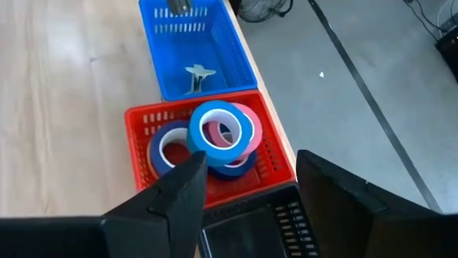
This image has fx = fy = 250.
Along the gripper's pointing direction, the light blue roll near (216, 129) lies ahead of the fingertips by 14.3 cm.
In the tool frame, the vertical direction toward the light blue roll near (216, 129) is down.
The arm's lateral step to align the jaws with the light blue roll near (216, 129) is 2.6 cm left.
